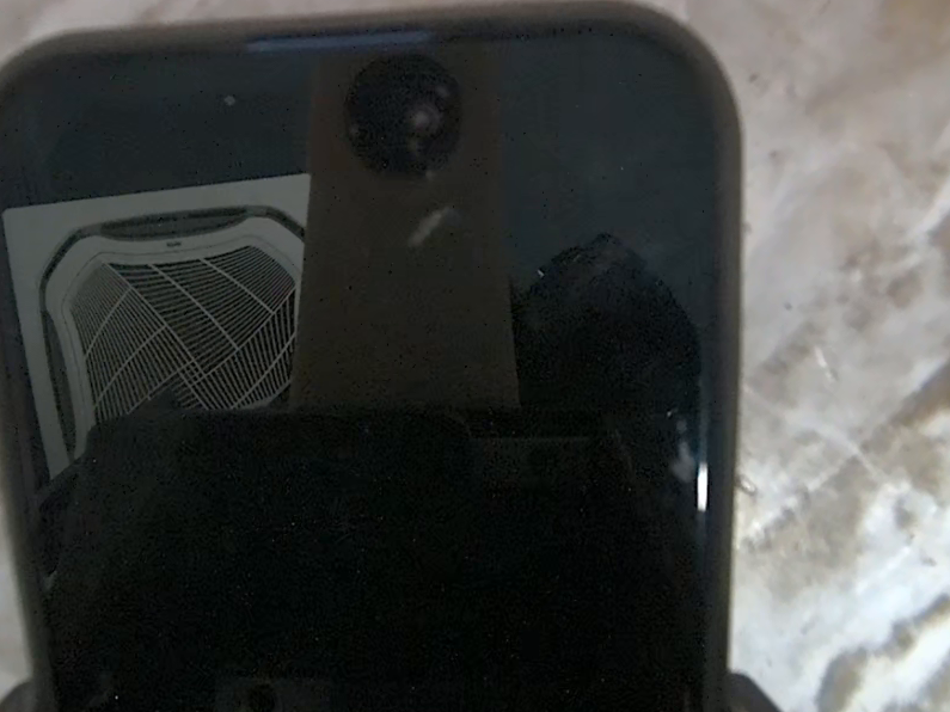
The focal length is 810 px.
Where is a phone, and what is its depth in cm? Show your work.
Location: (371, 707)
Edge pixels: (2, 480), (731, 475)
Size in the image = sqrt((731 - 2)^2 + (480 - 475)^2) = 729 px
Actual size: about 7.7 cm
Depth = focal length * actual size / size in the image = 810 * 7.7 / 729 = 8.6 cm
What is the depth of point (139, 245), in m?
0.08
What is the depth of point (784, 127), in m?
0.09
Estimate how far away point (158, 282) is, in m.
0.08
